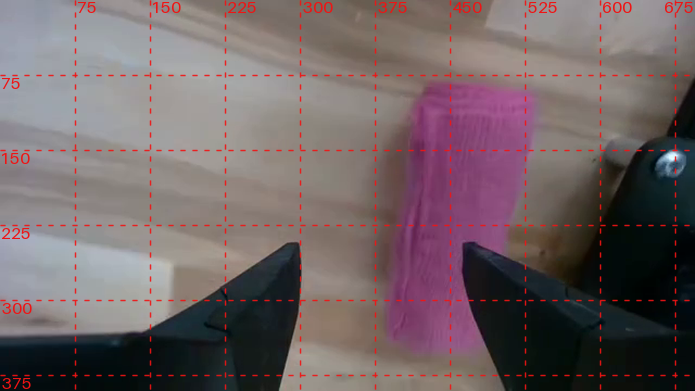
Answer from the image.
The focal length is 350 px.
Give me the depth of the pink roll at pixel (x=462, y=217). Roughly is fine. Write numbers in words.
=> Six inches.
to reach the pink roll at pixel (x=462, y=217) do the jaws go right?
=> Yes.
